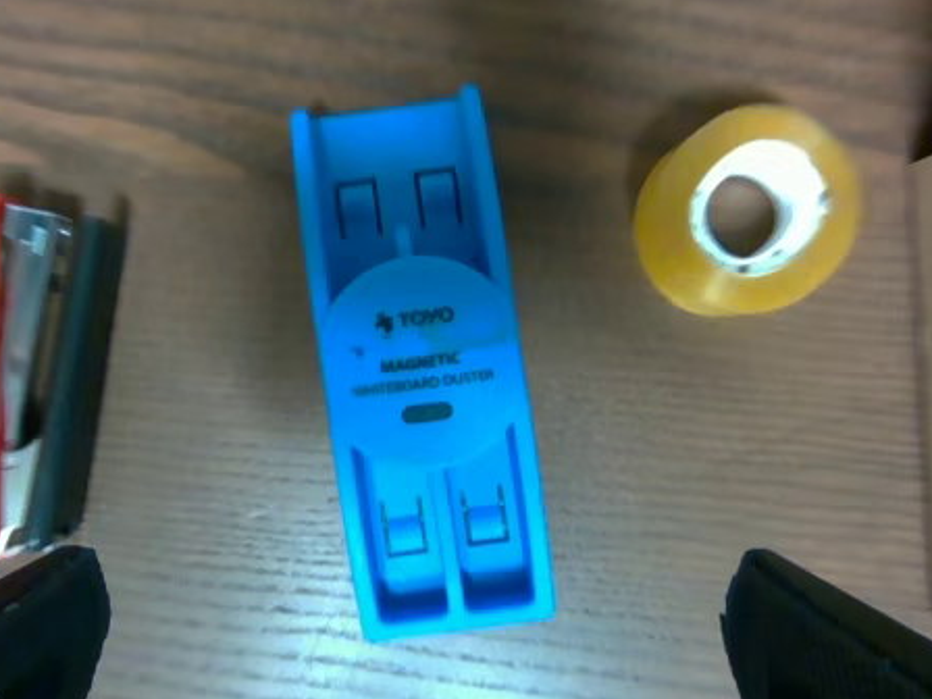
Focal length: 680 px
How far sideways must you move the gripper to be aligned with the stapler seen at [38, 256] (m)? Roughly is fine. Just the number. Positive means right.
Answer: -0.10
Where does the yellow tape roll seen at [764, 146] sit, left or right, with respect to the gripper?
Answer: right
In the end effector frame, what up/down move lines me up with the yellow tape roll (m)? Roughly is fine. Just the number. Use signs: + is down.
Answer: -0.04
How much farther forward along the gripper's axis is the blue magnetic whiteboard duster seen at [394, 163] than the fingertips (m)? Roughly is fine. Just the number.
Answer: 0.12
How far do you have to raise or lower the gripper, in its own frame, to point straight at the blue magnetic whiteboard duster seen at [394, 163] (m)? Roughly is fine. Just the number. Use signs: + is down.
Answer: -0.04
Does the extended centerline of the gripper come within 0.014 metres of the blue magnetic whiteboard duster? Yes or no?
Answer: no
